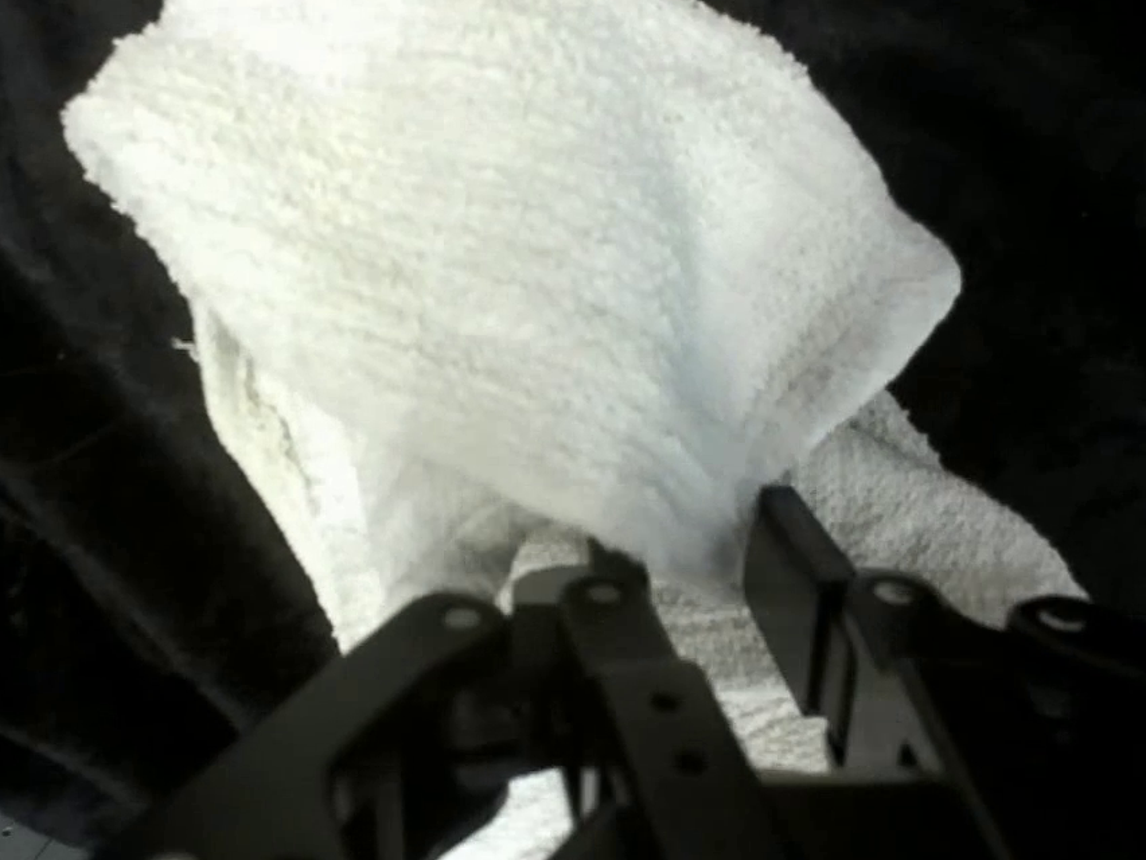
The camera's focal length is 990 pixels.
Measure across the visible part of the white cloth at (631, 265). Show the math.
True size ≈ 12.4 cm
Opposite edges: (257, 489), (851, 134)
Apparent size = sqrt((851 - 257)^2 + (489 - 134)^2) = 692 px
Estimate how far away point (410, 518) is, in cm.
16.5
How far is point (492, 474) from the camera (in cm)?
15.3
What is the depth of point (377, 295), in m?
0.152
